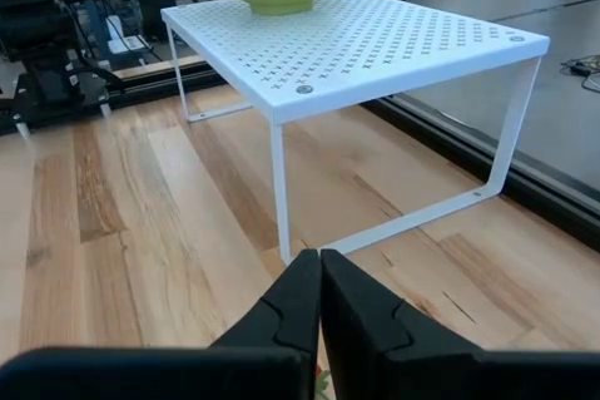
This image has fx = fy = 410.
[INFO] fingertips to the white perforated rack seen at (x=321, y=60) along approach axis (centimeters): 20
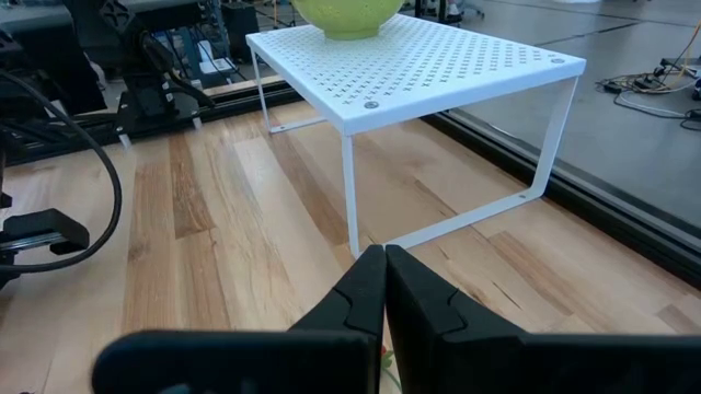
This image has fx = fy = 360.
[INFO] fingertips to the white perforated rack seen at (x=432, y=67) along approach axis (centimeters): 23
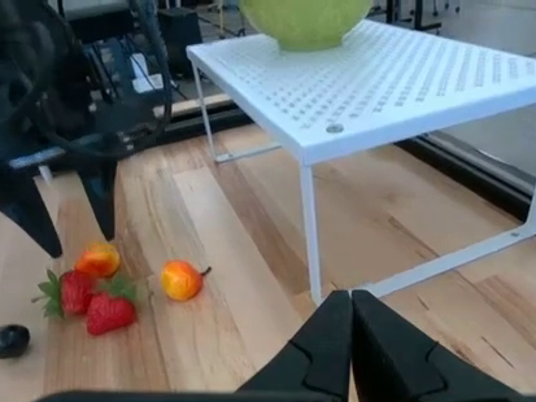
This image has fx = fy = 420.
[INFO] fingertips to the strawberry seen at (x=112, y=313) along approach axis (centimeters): 17
